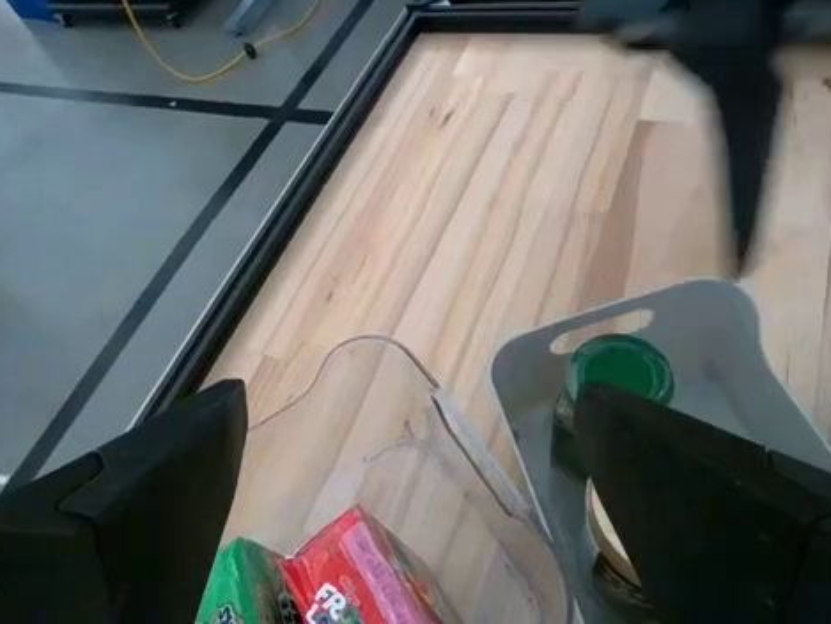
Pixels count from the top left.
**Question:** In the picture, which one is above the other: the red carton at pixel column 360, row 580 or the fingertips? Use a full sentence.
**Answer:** The fingertips appear above the red carton at pixel column 360, row 580 in the picture.

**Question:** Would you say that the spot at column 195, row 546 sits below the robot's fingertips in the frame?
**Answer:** Yes.

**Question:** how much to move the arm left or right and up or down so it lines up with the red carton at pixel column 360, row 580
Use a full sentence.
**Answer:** Centering the claw on the red carton means moving it 1.1 cm left and 11.6 cm down.

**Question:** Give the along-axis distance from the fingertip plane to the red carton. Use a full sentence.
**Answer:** Moving straight along its axis, the tool tip reaches the level of the red carton after 7.3 cm.

